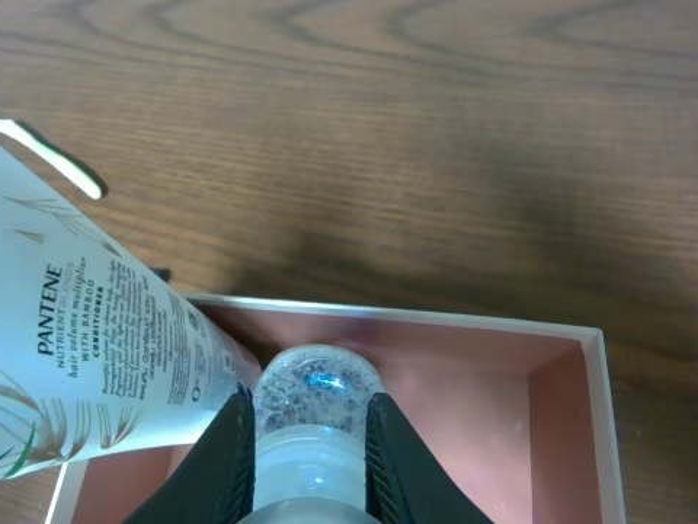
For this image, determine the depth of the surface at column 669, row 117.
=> ~31.5 cm.
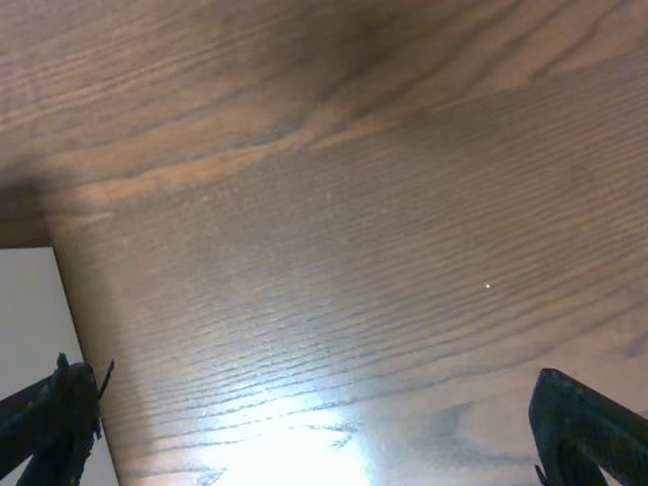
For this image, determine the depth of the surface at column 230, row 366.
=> ~28.8 cm.
